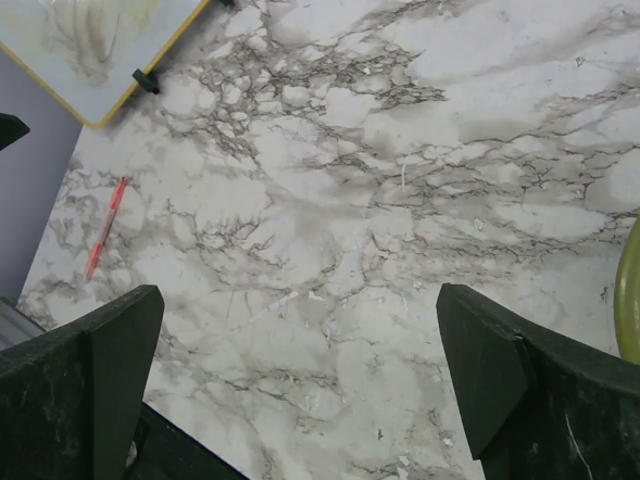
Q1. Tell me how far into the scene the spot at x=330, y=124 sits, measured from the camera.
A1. That's 46 cm.

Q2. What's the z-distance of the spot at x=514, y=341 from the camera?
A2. About 9 cm from the camera.

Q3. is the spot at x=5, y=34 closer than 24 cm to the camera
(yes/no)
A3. No

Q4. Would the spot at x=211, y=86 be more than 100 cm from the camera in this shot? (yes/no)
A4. No

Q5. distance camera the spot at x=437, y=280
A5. Roughly 38 cm from the viewpoint.

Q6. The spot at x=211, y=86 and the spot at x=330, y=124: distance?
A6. Estimated: 19 cm.

